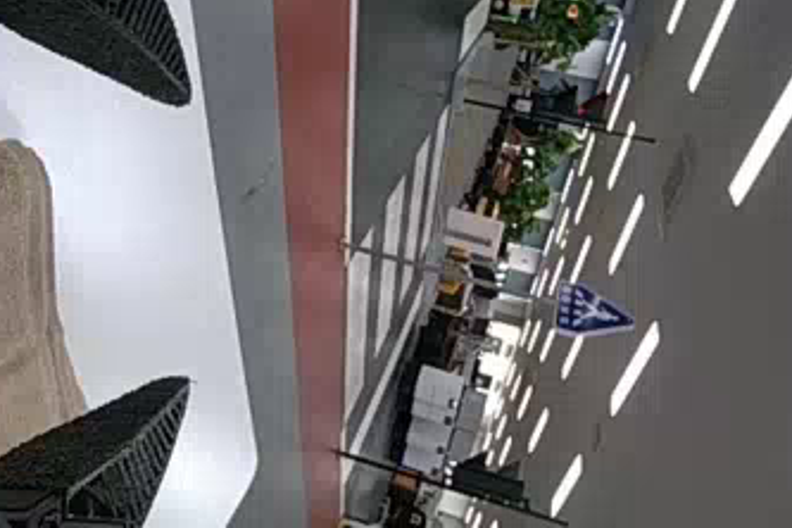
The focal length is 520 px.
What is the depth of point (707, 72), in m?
5.405
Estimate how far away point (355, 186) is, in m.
3.858
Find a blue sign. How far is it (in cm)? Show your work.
Pixel: (591, 317)
Edges: (557, 307), (628, 314)
Size in pixels = sqrt((628 - 557)**2 + (314 - 307)**2) = 71 px
Real size ~ 45.3 cm
Depth = focal length * real size / size in pixels = 520 * 45.3 / 71 = 331.8 cm
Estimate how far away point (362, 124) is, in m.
3.668
